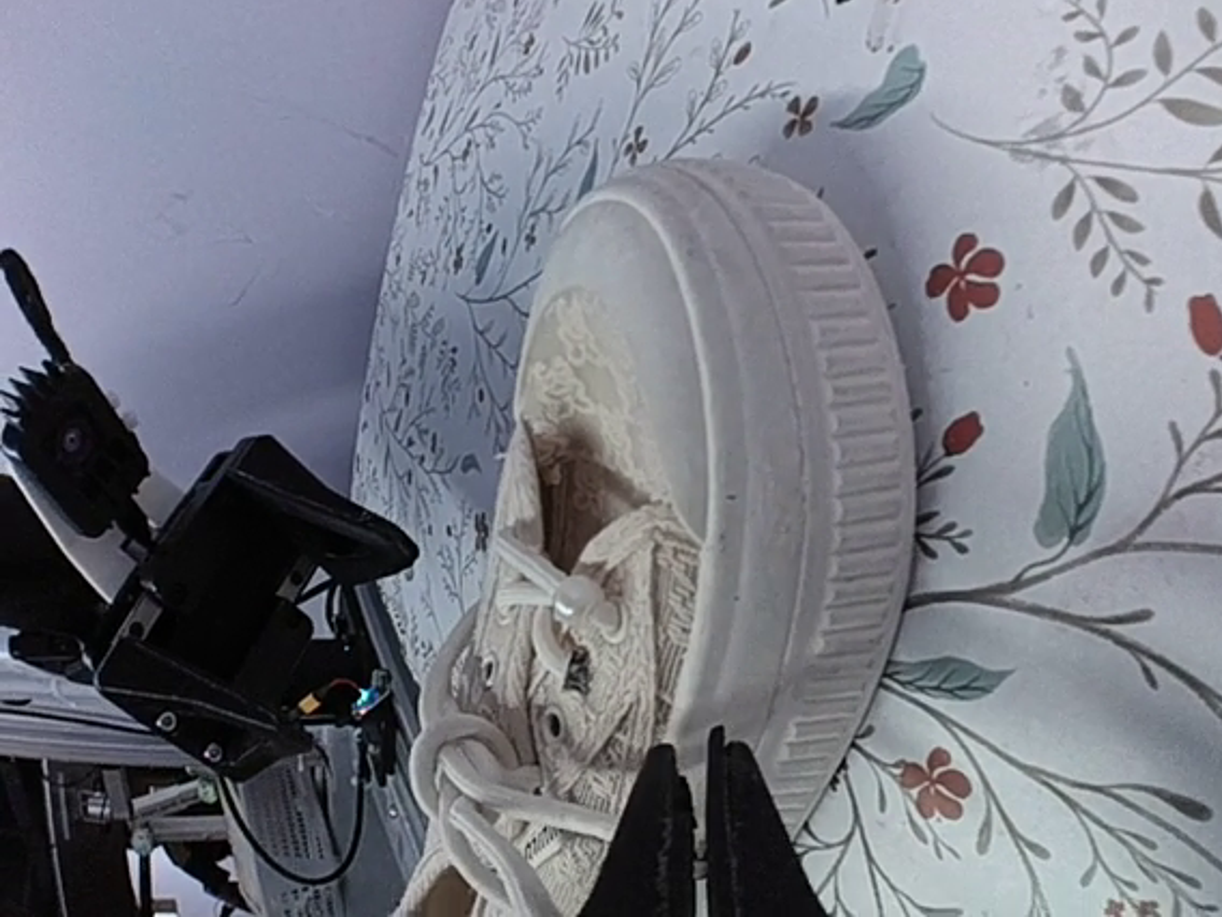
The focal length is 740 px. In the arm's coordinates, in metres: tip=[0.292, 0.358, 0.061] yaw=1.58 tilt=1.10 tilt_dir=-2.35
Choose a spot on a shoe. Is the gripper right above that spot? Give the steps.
Shoe: at (700, 556)
Where the gripper would land: (933, 711)
Offset right in the picture ≈ -0.014 m
Offset up in the picture ≈ 0.031 m
Picture right, in the arm's axes = (cos(yaw), sin(yaw)) = (cos(1.58), sin(1.58)) = (-0.009, 1.000)
Picture up, in the arm's axes = (-sin(yaw), cos(yaw)) = (-1.000, -0.009)
Move = offset right * picture right + offset up * picture up = -0.014 * (-0.009, 1.000) + 0.031 * (-1.000, -0.009) = (-0.031, -0.014) m
Target = tip + move = (0.292, 0.358) + (-0.031, -0.014) = (0.261, 0.344) m
Length of the move = sqrt((-0.031)^2 + (-0.014)^2) = 0.034 m
Lined up (within 0.02 m)? 0.034 >= 0.02, so no
